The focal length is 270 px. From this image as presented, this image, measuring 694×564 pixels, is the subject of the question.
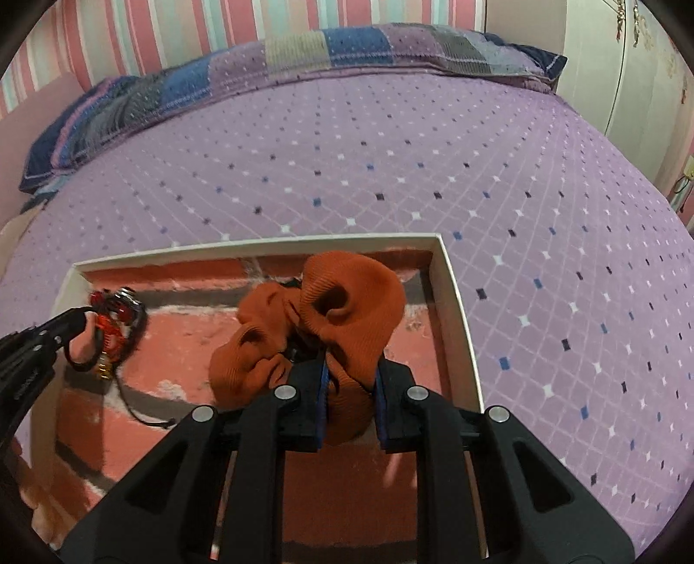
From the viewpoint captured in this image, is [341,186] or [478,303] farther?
[341,186]

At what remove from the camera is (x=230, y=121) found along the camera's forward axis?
40.4 cm

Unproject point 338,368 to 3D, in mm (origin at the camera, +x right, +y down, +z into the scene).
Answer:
(-2, 31, 87)

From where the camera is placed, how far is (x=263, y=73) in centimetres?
51.9

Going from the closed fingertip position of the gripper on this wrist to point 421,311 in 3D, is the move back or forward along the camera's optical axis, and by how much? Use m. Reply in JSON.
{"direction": "forward", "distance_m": 0.030}

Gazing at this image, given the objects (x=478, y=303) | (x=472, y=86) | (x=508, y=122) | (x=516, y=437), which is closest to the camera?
(x=516, y=437)

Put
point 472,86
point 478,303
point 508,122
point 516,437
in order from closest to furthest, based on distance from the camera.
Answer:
point 516,437 → point 478,303 → point 508,122 → point 472,86

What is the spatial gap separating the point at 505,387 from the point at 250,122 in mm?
483

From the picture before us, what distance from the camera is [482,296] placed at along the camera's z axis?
162 millimetres

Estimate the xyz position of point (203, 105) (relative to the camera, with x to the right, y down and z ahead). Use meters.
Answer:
(-0.377, -0.454, 0.530)

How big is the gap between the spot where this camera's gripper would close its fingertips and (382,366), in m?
0.042

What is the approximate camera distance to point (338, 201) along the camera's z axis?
0.728 ft

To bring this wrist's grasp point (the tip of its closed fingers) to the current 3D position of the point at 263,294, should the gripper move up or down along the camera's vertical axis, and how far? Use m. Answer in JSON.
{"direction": "up", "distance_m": 0.028}

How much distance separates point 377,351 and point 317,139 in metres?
0.296

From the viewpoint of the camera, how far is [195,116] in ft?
1.570

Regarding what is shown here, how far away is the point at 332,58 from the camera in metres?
0.518

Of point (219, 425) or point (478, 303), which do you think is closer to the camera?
point (219, 425)

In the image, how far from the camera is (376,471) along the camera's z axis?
10.8 centimetres

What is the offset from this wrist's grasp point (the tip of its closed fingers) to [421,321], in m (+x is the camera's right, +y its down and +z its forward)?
(0.044, -0.010, 0.026)

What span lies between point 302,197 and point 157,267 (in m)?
0.137

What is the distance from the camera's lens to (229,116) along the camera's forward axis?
42.5 cm

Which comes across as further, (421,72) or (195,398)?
(421,72)

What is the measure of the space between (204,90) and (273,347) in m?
0.751

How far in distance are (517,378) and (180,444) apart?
0.165 metres

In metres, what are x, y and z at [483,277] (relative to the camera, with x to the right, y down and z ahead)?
(0.096, 0.001, 0.170)

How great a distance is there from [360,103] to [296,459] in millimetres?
478

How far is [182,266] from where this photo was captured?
16.8cm
